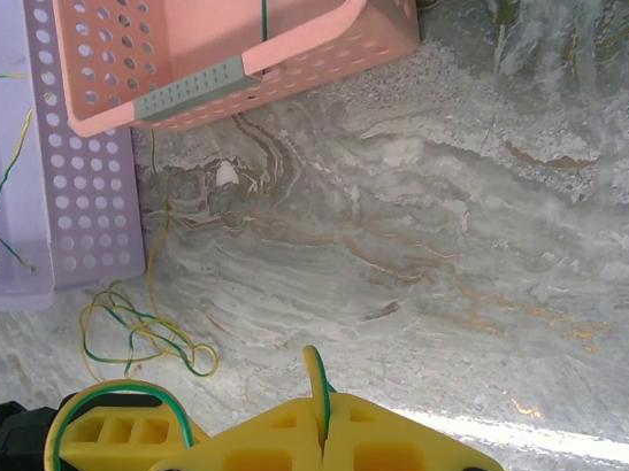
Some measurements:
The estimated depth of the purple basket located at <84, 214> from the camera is 33cm.
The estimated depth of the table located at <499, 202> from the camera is 22cm.
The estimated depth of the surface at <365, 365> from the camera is 27cm.
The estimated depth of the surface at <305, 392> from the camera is 30cm.
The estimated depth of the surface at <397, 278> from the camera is 26cm.
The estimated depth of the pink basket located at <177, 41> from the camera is 34cm.
